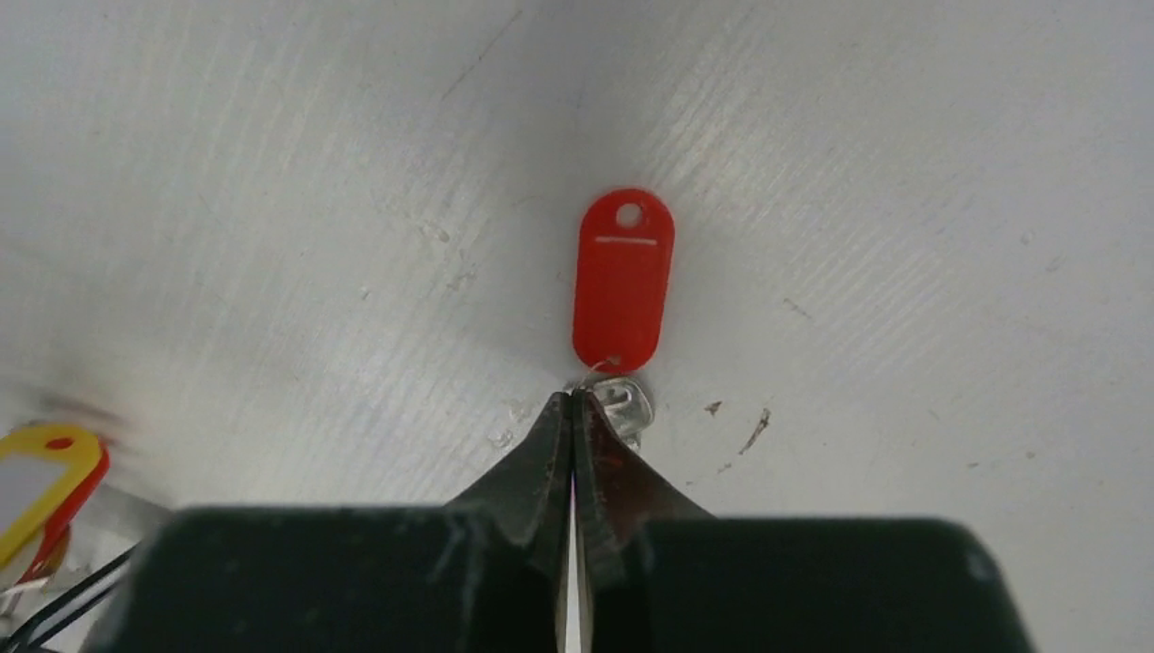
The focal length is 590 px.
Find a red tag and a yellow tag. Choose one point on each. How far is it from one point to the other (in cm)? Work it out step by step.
Red tag: pixel (626, 227), depth ≈ 13.5 cm
Yellow tag: pixel (49, 452), depth ≈ 15.5 cm
Gap across the image ≈ 16.1 cm
Depth gap = 15.5 - 13.5 = 2.0 cm
Straight-line distance = √(gap across the image² + depth gap²) = √(16.1² + 2.0²) = 16.2 cm
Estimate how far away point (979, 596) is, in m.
0.030
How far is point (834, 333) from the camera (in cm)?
15.1
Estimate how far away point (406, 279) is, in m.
0.142
